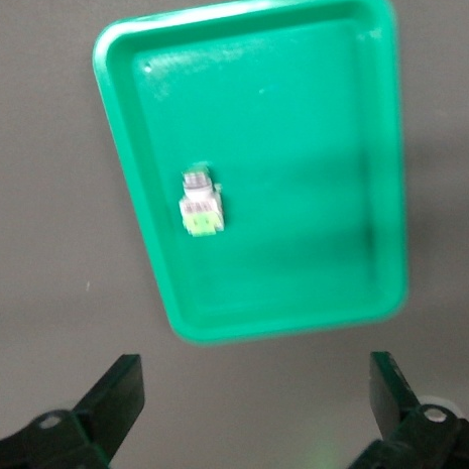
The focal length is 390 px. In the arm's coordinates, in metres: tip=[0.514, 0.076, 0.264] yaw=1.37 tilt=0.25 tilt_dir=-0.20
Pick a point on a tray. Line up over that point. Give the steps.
Tray: pixel (300, 188)
Going straight down, the gripper lands at: (271, 206)
Offset right in the picture: about 0.030 m
Offset up in the picture: about 0.019 m
Picture right, in the arm's axes = (cos(yaw), sin(yaw)) = (cos(1.37), sin(1.37)) = (0.199, 0.980)
Picture up, in the arm's axes = (-sin(yaw), cos(yaw)) = (-0.980, 0.199)
Move = offset right * picture right + offset up * picture up = 0.030 * (0.199, 0.980) + 0.019 * (-0.980, 0.199) = (-0.013, 0.033) m
Goal = tip + move = (0.514, 0.076) + (-0.013, 0.033) = (0.501, 0.109) m
Length of the move = sqrt((-0.013)^2 + 0.033^2) = 0.035 m
Lined up already (within 0.02 m)? 0.035 >= 0.02, so no
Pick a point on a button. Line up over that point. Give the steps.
Button: pixel (199, 205)
Going straight down, the gripper lands at: (271, 206)
Offset right in the picture: about -0.070 m
Offset up in the picture: about 0.012 m
Picture right, in the arm's axes = (cos(yaw), sin(yaw)) = (cos(1.37), sin(1.37)) = (0.199, 0.980)
Picture up, in the arm's axes = (-sin(yaw), cos(yaw)) = (-0.980, 0.199)
Move = offset right * picture right + offset up * picture up = -0.070 * (0.199, 0.980) + 0.012 * (-0.980, 0.199) = (-0.026, -0.066) m
Goal = tip + move = (0.514, 0.076) + (-0.026, -0.066) = (0.488, 0.010) m
Length of the move = sqrt((-0.026)^2 + (-0.066)^2) = 0.071 m
Lined up already (within 0.02 m)? 0.071 >= 0.02, so no
